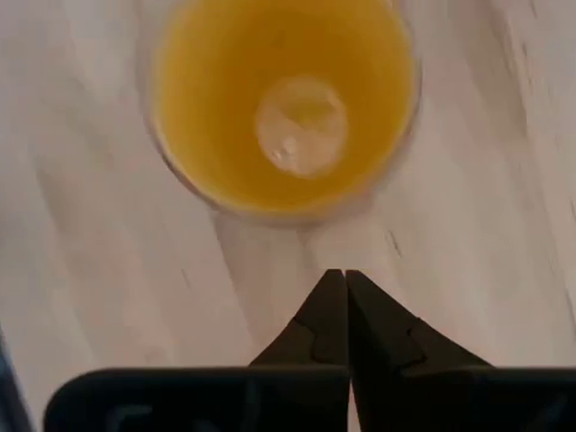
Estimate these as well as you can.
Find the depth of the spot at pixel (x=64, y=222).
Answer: Somewhere near 23.8 cm.
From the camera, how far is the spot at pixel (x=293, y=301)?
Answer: 22.8 cm, roughly.
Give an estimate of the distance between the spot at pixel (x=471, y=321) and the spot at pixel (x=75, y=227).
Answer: Just about 24.0 cm.
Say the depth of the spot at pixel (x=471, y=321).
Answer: Its depth is about 21.8 cm.
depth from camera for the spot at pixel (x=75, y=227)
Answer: The camera is 23.8 cm from the spot at pixel (x=75, y=227).
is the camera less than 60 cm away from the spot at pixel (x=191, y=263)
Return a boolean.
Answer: true
